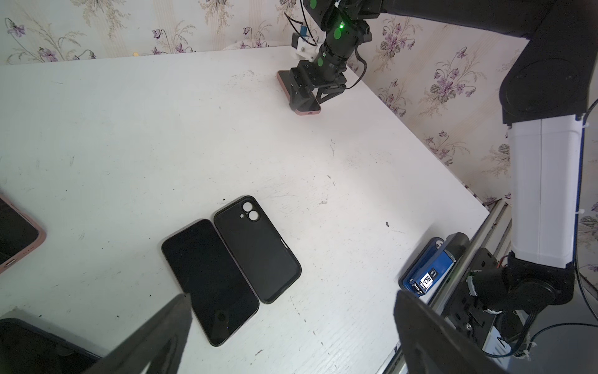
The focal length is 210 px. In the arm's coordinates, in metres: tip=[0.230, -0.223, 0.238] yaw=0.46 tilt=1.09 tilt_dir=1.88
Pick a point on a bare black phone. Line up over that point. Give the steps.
Bare black phone: pixel (210, 281)
Spot straight below the gripper: (249, 326)
Offset right in the picture ~ -0.059 m
Offset up in the picture ~ 0.048 m
Picture right, in the arm's axes = (cos(yaw), sin(yaw)) = (cos(0.46), sin(0.46)) = (0.896, 0.444)
Picture up, in the arm's axes = (-sin(yaw), cos(yaw)) = (-0.444, 0.896)
Move = offset right * picture right + offset up * picture up = -0.059 * (0.896, 0.444) + 0.048 * (-0.444, 0.896) = (-0.074, 0.017) m
Target = tip + move = (0.230, -0.223) + (-0.074, 0.017) = (0.156, -0.206) m
Length of the move = sqrt((-0.074)**2 + 0.017**2) = 0.076 m
Lined up before the move (within 0.02 m)? 0.076 >= 0.02, so no
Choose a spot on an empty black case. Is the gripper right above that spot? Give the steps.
Empty black case: pixel (258, 249)
Spot straight below the gripper: (249, 326)
Offset right in the picture ~ 0.003 m
Offset up in the picture ~ 0.096 m
Picture right, in the arm's axes = (cos(yaw), sin(yaw)) = (cos(0.46), sin(0.46)) = (0.896, 0.444)
Picture up, in the arm's axes = (-sin(yaw), cos(yaw)) = (-0.444, 0.896)
Move = offset right * picture right + offset up * picture up = 0.003 * (0.896, 0.444) + 0.096 * (-0.444, 0.896) = (-0.040, 0.087) m
Target = tip + move = (0.230, -0.223) + (-0.040, 0.087) = (0.190, -0.136) m
Length of the move = sqrt((-0.040)**2 + 0.087**2) = 0.096 m
Lined up (within 0.02 m)? 0.096 >= 0.02, so no
